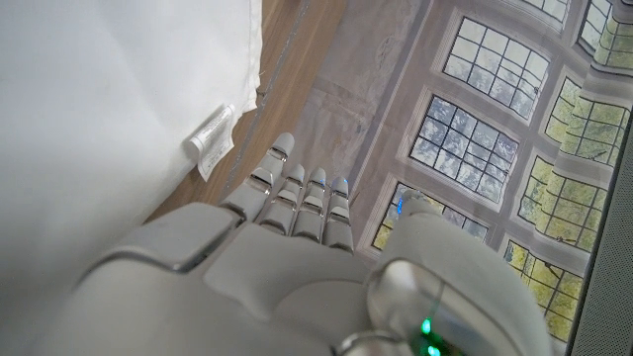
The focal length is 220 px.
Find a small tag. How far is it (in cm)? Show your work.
Location: (213, 139)
Endpoints: (197, 161), (235, 112)
Span in pixels = √((235 - 197)² + (161 - 112)²) = 62 px
Real span ≈ 5.3 cm
Depth = focal length · real span / span in pixels = 220 · 5.3 / 62 = 18.8 cm
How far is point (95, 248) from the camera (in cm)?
12.9
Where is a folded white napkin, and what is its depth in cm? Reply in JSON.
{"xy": [100, 110], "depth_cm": 10.5}
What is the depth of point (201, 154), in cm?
18.5
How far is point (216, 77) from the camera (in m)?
0.17
